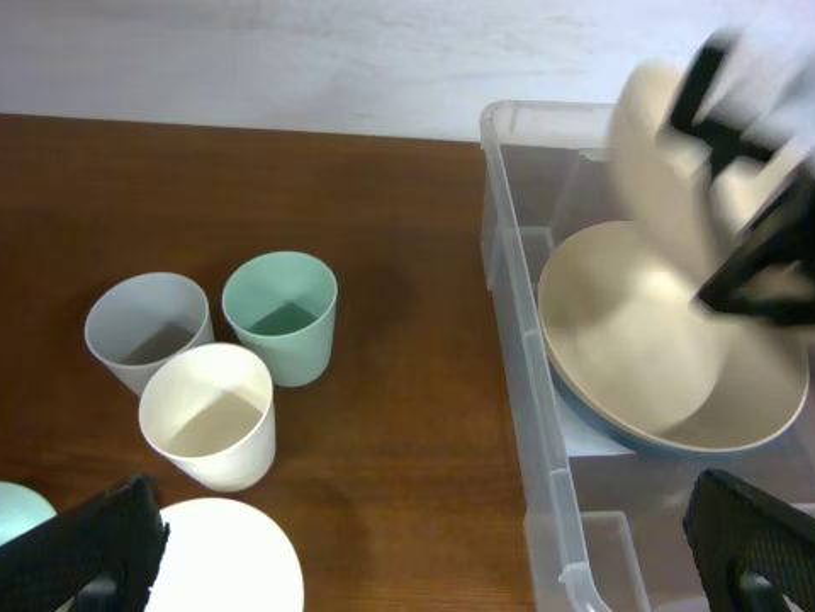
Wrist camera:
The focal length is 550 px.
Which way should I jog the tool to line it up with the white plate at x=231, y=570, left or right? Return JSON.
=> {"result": "left"}
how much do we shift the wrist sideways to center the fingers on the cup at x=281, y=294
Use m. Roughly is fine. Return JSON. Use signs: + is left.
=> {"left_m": 0.11}
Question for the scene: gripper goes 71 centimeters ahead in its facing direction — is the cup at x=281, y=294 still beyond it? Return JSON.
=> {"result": false}
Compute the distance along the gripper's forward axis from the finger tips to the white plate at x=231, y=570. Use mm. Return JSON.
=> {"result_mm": 157}
